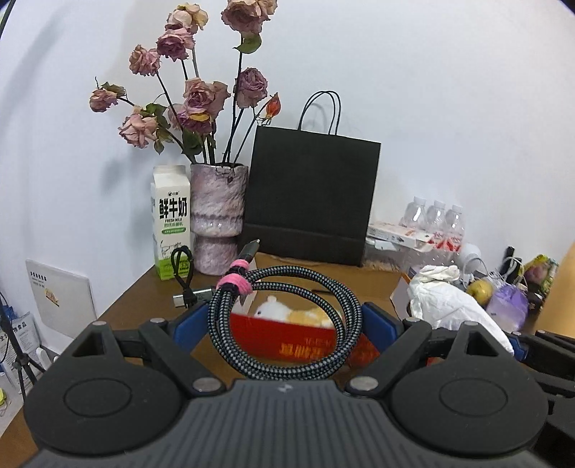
Query: How far off is the surface at (239, 201) from whoever took this picture? Tell me briefly.
Result: Somewhere near 54 cm.
Query: Estimate the distance from the camera to the surface at (510, 283). Tell me briefly.
Result: Approximately 59 cm.
Query: Tell me how far into the scene the surface at (381, 116) sits, measured from the camera. Tell me briefly.
Result: Estimated at 56 cm.
Query: Estimate depth: the surface at (271, 83). Tell me briefly.
Result: Roughly 55 cm.
Query: I want to know how far the surface at (239, 201) is from the surface at (510, 283). Tell me briefly.
Result: 80 cm
Query: Compute the depth of the surface at (256, 325) in camera coordinates. Tell me briefly.
Result: Somewhere near 33 cm.
